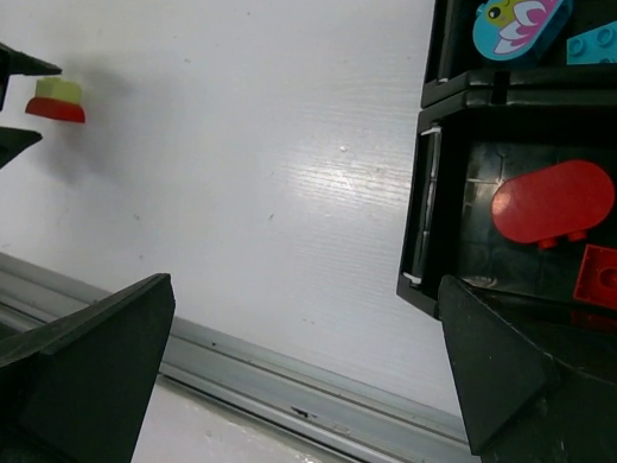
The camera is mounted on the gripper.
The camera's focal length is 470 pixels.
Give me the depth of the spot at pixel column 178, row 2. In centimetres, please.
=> It's about 44.7 cm away.
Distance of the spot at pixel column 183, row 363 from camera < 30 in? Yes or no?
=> Yes.
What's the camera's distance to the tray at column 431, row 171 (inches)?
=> The camera is 10.9 in from the tray at column 431, row 171.
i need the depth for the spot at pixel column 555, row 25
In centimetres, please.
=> Somewhere near 26.3 cm.
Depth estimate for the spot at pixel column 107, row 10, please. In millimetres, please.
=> About 501 mm from the camera.
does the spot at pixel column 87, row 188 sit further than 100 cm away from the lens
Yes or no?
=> No.
